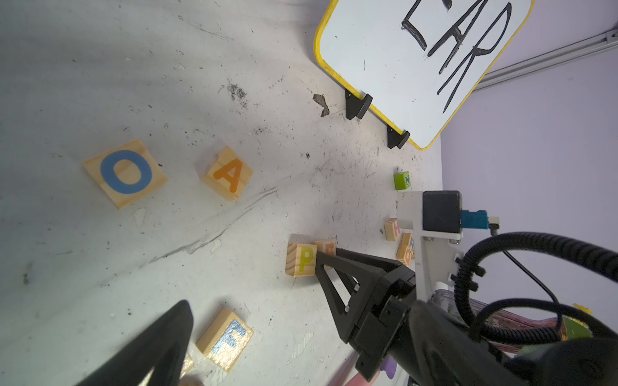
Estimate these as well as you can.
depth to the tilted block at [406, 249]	412mm
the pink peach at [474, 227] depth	not in the image
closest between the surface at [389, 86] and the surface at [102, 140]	the surface at [102, 140]
